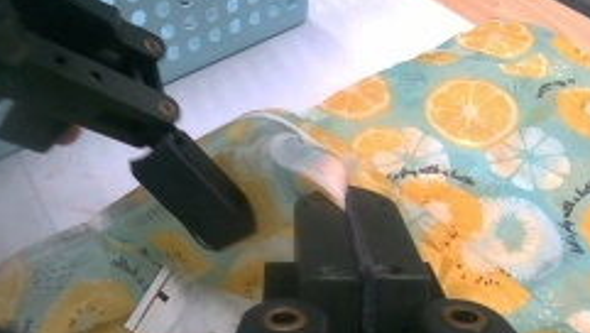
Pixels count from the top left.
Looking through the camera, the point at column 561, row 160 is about 28 cm away.
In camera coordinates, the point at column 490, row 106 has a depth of 31 cm.
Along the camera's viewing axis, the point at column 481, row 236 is 26 cm out.
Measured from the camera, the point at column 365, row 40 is 37 cm away.
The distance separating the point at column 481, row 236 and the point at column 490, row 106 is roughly 9 cm.
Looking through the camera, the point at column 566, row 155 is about 28 cm away.
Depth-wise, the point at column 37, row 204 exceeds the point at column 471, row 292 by 5 cm.
